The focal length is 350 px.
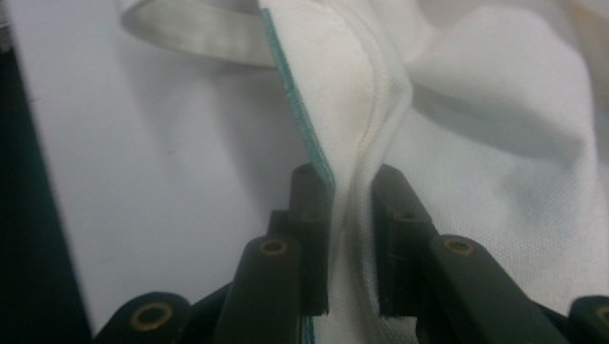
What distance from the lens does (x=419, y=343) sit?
0.074 m

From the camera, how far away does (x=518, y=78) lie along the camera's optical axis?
0.123 m

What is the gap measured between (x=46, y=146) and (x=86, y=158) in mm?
20

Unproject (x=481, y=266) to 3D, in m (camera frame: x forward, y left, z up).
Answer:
(0.063, -0.032, -0.017)

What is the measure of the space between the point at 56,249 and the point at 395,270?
138 mm

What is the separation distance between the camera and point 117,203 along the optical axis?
15.0 cm

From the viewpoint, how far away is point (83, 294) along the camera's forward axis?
138 millimetres

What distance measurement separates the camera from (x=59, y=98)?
16.8 centimetres

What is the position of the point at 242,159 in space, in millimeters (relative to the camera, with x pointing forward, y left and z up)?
(156, 27, 5)

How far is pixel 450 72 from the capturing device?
0.432 feet

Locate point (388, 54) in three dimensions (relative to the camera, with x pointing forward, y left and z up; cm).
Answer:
(11.9, -2.9, 4.0)

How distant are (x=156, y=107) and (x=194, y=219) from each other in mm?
58

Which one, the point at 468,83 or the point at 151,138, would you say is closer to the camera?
the point at 468,83

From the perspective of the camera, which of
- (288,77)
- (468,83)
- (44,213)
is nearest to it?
(288,77)

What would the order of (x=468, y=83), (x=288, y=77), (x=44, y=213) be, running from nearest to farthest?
1. (x=288, y=77)
2. (x=468, y=83)
3. (x=44, y=213)

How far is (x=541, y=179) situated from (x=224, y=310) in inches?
4.35

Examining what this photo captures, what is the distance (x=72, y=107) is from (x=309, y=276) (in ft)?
0.494

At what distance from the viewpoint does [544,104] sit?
4.57 inches

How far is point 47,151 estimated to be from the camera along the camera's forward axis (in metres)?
0.158

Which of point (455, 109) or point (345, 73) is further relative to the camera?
point (455, 109)

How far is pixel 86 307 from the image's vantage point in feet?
0.446

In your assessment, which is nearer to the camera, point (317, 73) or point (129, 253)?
point (317, 73)

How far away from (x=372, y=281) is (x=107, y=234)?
4.48 inches
